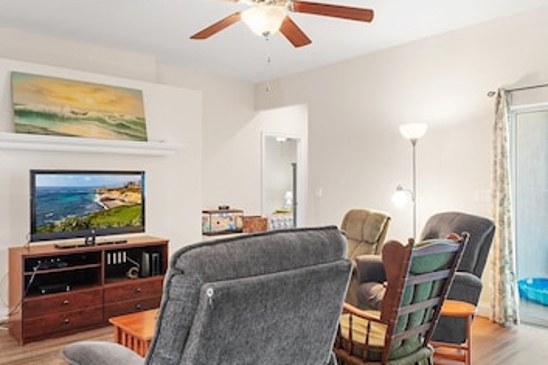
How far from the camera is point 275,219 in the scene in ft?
25.3

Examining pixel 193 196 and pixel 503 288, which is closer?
pixel 503 288

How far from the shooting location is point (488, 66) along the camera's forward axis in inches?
162

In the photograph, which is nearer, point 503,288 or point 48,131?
point 503,288

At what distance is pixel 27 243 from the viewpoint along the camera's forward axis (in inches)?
182

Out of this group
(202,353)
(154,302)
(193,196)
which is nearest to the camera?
(202,353)

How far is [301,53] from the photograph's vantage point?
17.6ft

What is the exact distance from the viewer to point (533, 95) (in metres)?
3.78

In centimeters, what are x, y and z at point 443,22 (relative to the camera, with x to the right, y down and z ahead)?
(167, -157, 415)

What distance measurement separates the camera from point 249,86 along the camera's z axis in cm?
697

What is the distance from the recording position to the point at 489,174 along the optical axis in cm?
410

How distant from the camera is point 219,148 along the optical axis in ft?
21.9

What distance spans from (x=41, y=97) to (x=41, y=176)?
87 centimetres

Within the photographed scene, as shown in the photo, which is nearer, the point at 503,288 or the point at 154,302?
the point at 503,288

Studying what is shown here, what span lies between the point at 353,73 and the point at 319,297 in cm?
439

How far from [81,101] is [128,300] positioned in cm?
211

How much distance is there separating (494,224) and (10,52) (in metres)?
4.97

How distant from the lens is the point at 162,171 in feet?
18.0

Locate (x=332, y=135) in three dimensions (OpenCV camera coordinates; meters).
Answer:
(0.81, -0.63, 5.84)

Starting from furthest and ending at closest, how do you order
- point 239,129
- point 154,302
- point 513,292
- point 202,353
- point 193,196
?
point 239,129 → point 193,196 → point 154,302 → point 513,292 → point 202,353

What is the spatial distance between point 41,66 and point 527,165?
493 centimetres

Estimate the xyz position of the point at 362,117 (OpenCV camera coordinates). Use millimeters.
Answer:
(1124, -820, 5429)

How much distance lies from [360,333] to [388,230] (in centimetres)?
266
